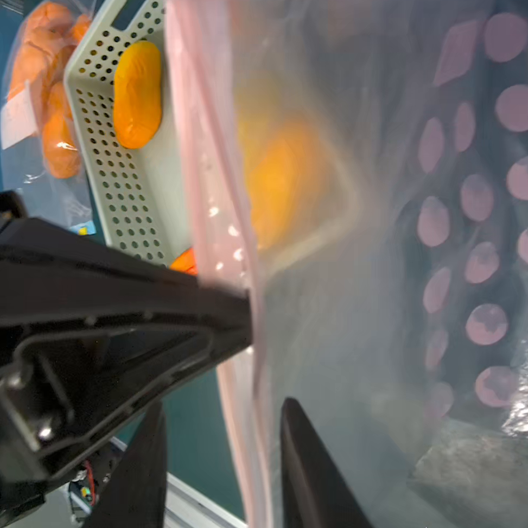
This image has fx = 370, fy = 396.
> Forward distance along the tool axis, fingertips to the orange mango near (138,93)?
About 0.394 m, forward only.
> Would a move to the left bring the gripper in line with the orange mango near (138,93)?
Yes.
